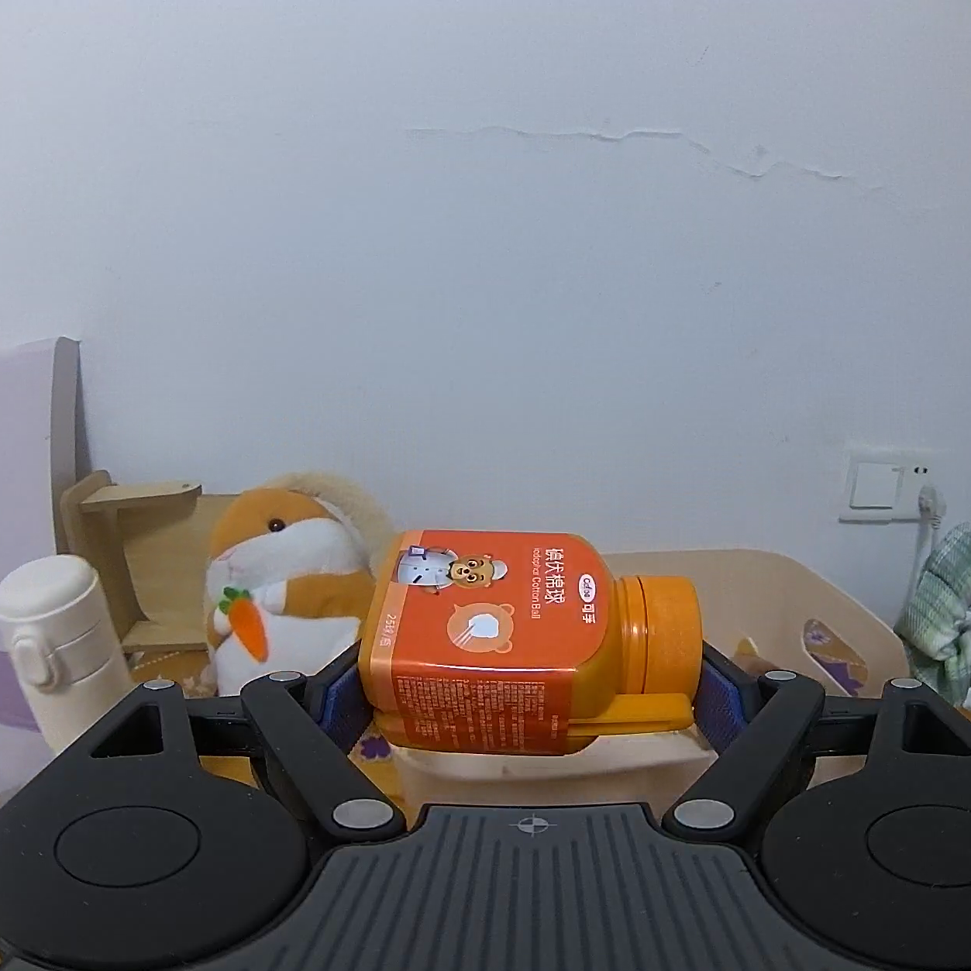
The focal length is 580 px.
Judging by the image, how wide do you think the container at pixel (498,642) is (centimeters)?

5.3 cm

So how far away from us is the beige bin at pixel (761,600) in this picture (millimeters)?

429 mm

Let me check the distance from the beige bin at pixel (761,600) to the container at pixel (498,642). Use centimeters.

36.5 cm

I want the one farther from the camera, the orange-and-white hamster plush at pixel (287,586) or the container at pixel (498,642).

the orange-and-white hamster plush

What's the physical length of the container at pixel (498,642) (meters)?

0.074 m

